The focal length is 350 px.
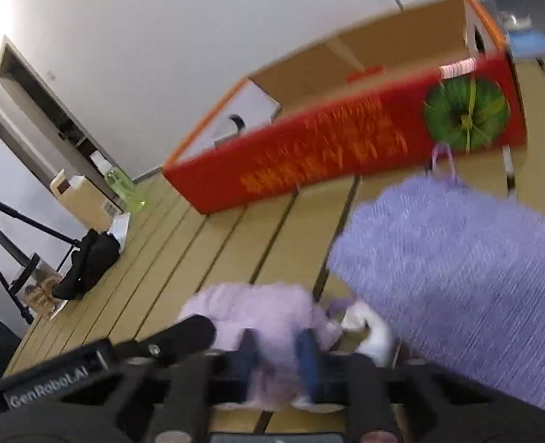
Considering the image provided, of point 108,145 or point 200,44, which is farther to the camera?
point 108,145

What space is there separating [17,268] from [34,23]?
6.976ft

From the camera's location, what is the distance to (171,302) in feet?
0.974

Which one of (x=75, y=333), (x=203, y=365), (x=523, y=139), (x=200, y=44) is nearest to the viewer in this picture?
(x=203, y=365)

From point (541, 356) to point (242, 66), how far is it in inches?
71.40

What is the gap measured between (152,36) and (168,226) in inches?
69.43

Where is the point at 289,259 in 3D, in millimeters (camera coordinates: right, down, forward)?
(12, 27, 245)

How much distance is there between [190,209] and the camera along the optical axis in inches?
16.88

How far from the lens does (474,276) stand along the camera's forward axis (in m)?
0.119

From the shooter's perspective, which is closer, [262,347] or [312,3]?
[262,347]

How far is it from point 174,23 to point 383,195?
187.2 centimetres

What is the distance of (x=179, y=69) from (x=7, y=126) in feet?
8.242

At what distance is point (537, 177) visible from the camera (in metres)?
0.164

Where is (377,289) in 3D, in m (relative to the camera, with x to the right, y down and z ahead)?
(0.047, 0.030, 0.149)

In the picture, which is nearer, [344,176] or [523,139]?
[523,139]

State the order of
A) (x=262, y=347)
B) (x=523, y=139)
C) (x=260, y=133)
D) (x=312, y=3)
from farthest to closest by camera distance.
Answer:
1. (x=312, y=3)
2. (x=260, y=133)
3. (x=523, y=139)
4. (x=262, y=347)

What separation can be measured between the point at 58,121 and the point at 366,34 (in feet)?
12.841

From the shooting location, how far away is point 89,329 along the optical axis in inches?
14.55

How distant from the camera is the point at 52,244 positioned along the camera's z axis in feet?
3.916

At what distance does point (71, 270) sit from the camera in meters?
0.464

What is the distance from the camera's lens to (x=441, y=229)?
0.461 feet

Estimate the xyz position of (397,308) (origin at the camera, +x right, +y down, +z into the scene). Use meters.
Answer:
(0.053, 0.036, 0.138)

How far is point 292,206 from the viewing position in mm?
294
